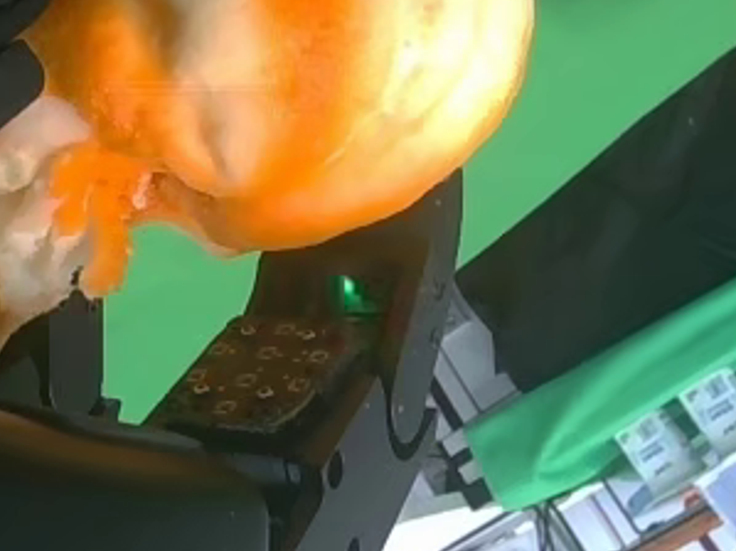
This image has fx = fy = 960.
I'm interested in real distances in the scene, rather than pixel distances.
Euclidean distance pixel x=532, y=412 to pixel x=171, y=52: 27.7 inches
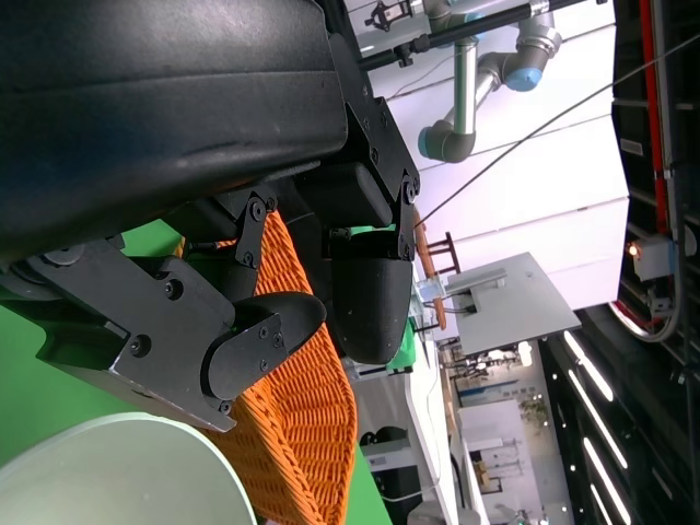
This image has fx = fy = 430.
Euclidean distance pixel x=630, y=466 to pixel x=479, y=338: 211.5 inches
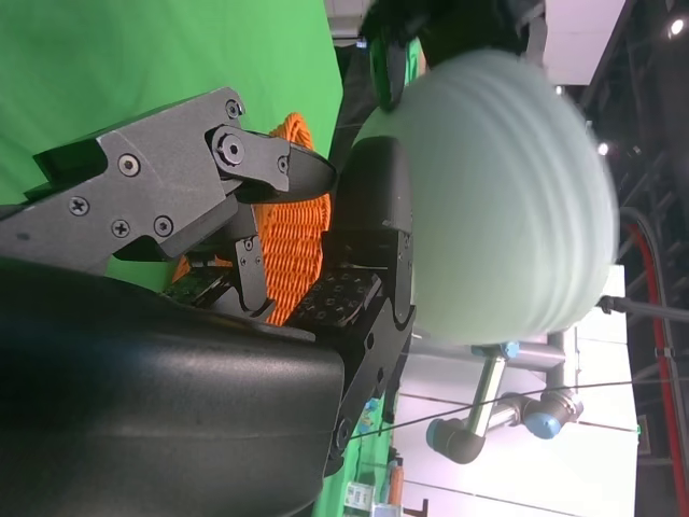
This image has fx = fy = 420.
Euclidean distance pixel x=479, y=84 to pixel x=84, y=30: 10.1 inches
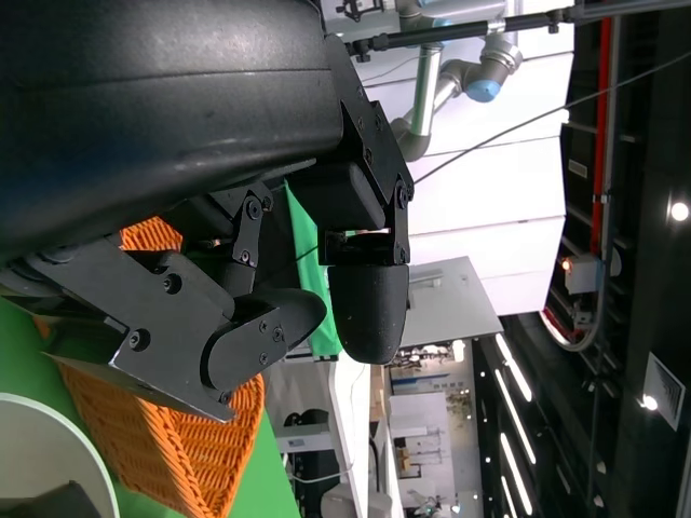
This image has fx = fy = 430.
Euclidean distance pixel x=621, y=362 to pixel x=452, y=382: 75.6 inches
